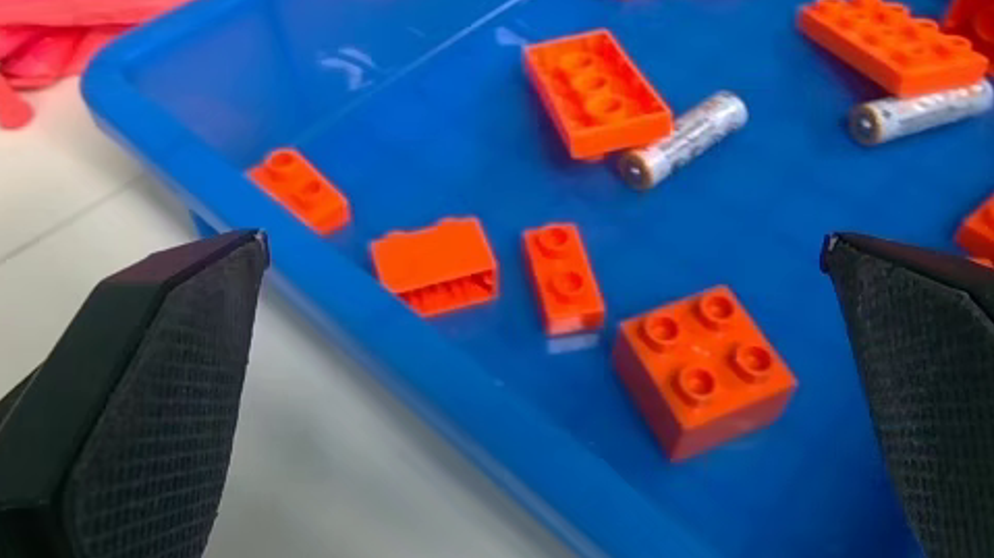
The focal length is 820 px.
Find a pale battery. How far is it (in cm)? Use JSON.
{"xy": [878, 121], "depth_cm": 25.7}
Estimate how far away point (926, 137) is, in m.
0.269
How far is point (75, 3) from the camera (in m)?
0.302
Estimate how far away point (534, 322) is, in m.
0.225
